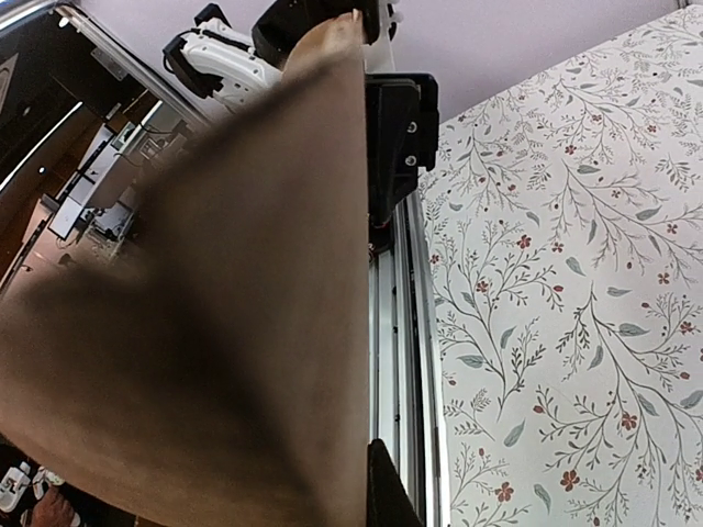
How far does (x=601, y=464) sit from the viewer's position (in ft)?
0.80

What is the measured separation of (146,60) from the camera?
622 mm

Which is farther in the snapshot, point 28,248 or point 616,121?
point 28,248

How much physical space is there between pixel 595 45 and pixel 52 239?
12.822 ft

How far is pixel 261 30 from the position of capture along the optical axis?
235mm

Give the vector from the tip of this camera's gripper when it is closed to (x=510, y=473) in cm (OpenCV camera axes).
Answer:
(14.7, 14.7, 20.0)

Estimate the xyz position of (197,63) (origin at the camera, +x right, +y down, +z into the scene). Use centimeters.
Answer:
(-19.4, -24.7, 39.5)

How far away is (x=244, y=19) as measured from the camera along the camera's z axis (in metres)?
0.57

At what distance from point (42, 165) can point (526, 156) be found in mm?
5116

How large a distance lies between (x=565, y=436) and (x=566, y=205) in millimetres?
273

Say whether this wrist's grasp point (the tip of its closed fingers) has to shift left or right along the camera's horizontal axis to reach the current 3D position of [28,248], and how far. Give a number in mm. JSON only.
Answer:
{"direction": "left", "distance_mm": 2964}

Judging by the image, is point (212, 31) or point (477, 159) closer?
point (212, 31)

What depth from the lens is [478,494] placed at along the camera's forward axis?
299 mm

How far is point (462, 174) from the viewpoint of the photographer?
566 millimetres

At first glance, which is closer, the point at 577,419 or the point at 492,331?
the point at 577,419

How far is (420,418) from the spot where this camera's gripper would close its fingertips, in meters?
0.33

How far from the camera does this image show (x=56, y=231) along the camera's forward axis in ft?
8.89

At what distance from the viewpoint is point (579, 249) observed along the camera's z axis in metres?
0.37

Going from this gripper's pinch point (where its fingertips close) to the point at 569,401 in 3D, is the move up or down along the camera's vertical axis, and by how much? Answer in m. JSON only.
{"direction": "down", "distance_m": 0.079}

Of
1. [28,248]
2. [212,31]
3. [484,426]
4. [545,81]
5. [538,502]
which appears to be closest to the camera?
[538,502]

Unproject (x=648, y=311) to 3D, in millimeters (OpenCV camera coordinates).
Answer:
(288, 48, 285)

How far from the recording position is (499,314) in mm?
399

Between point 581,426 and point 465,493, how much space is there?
0.424ft

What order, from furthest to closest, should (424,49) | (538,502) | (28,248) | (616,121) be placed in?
(28,248) > (424,49) > (616,121) > (538,502)

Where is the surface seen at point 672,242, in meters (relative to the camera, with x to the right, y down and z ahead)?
(0.337, -0.020, 0.295)

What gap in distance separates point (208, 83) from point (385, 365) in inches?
17.46

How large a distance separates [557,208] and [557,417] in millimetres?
255
